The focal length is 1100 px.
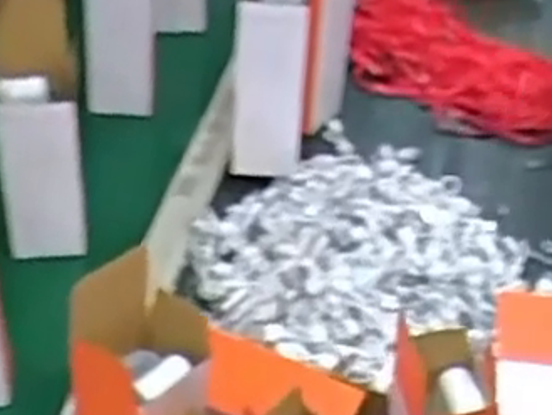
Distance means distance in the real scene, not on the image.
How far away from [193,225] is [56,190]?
137mm

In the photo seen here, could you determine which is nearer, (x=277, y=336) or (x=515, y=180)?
(x=277, y=336)

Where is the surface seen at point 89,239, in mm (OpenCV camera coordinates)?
(-179, 31, 1062)

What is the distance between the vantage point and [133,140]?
45.82 inches

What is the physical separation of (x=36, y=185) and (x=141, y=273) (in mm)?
320

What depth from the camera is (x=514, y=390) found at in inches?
33.33

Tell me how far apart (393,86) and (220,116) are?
206 millimetres

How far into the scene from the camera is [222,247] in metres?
1.017

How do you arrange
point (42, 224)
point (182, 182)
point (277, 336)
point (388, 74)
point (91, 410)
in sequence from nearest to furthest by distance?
1. point (91, 410)
2. point (277, 336)
3. point (42, 224)
4. point (182, 182)
5. point (388, 74)

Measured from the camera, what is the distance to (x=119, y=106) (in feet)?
4.131

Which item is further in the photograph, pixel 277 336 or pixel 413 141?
pixel 413 141

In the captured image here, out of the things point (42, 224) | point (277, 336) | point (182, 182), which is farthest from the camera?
point (182, 182)

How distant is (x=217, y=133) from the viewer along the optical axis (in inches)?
45.52

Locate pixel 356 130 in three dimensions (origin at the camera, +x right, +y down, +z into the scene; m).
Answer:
(0.086, -0.082, 1.164)

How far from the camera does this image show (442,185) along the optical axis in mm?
1008

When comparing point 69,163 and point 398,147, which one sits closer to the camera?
point 69,163

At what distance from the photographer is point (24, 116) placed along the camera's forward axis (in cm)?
92.1

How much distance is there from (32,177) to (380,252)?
1.023 feet

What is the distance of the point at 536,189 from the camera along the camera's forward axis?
108.7cm

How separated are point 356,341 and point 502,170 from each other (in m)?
0.307

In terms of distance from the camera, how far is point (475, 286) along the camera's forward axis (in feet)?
3.088

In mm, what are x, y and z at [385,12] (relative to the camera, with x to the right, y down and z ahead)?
(128, -228, 1284)

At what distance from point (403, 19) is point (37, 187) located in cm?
50.7
